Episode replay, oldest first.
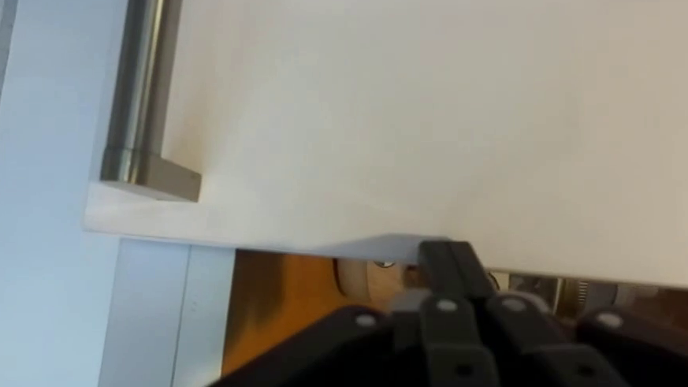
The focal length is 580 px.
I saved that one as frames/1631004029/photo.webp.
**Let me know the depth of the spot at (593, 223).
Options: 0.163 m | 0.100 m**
0.163 m

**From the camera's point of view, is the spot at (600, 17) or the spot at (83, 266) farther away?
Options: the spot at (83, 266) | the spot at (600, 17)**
the spot at (83, 266)

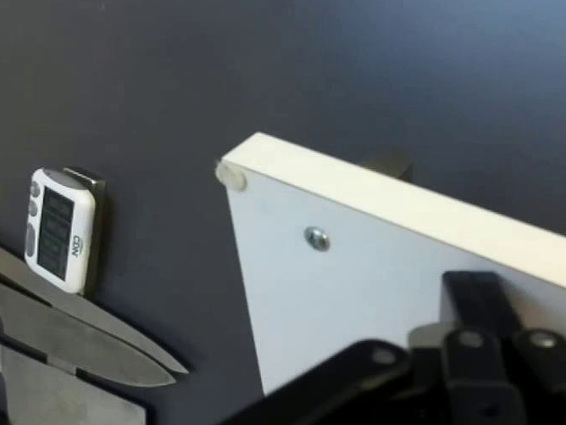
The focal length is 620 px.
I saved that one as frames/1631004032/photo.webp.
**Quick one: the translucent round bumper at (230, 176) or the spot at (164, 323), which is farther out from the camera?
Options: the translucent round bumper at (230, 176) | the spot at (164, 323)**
the spot at (164, 323)

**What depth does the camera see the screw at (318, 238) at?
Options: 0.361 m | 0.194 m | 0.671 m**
0.194 m

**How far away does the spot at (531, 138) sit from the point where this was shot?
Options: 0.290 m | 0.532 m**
0.290 m

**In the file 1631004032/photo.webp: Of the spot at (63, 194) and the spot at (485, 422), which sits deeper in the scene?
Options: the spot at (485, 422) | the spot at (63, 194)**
the spot at (63, 194)

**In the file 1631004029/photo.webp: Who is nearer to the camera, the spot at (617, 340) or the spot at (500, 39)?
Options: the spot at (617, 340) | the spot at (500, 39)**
the spot at (617, 340)

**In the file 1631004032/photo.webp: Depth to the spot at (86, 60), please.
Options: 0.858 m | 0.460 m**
0.460 m

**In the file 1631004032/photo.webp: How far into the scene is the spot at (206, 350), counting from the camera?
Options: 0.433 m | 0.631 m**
0.433 m

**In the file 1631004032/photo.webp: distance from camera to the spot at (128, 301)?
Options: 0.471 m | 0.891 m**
0.471 m

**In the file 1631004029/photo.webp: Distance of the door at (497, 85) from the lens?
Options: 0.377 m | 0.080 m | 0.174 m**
0.174 m

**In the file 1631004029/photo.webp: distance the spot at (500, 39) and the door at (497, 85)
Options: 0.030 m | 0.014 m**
0.014 m

